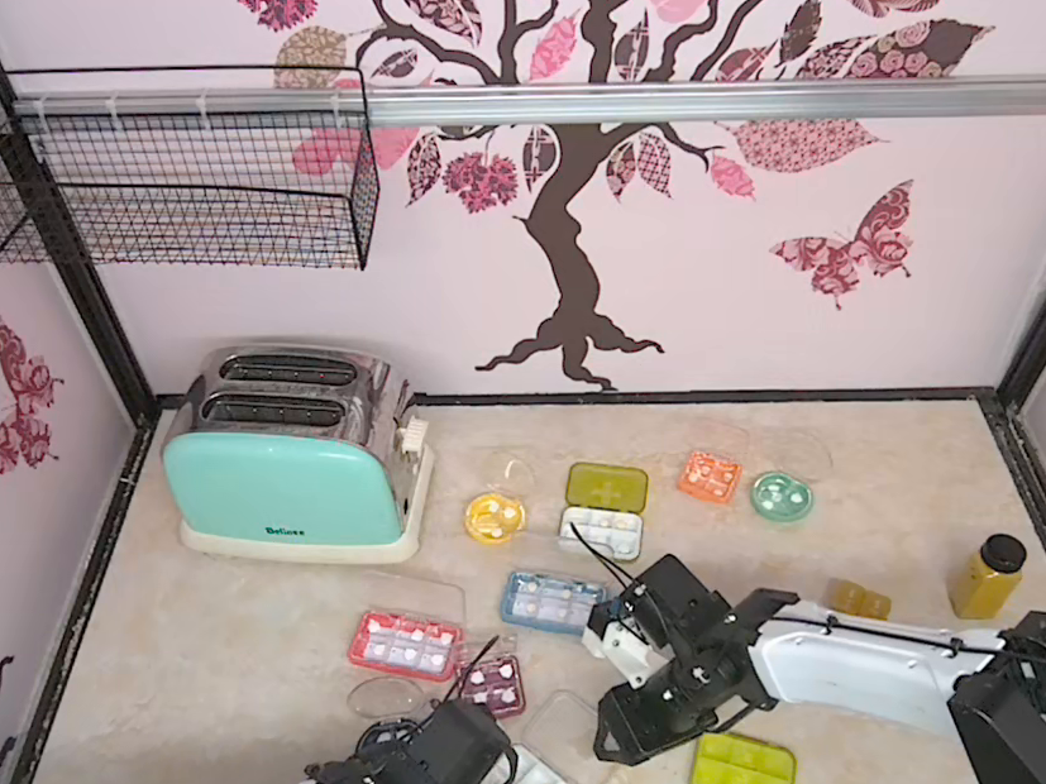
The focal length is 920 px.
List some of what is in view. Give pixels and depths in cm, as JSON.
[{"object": "mint green toaster", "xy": [287, 452], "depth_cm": 97.9}, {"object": "green round pillbox", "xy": [778, 496], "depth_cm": 112.6}, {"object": "red rectangular pillbox", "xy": [387, 643], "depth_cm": 98.9}, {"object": "yellow round pillbox", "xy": [495, 520], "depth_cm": 109.3}]
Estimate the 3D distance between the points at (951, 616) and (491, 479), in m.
0.555
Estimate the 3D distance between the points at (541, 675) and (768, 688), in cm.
35.2
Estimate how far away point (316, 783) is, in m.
0.614
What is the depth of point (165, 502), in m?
1.011
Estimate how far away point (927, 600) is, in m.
1.034
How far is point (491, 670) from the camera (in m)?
0.969
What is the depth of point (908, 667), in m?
0.557
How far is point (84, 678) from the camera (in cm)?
97.9
